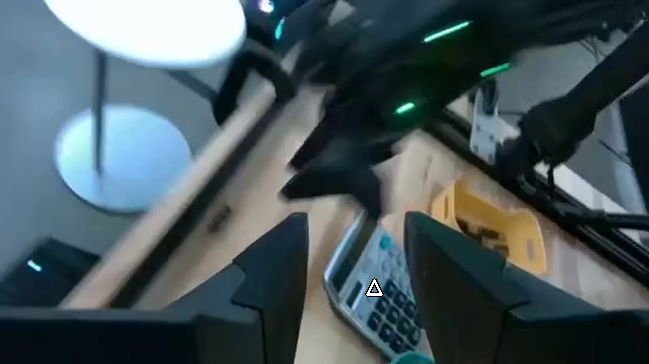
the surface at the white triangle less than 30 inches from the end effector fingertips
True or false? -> True.
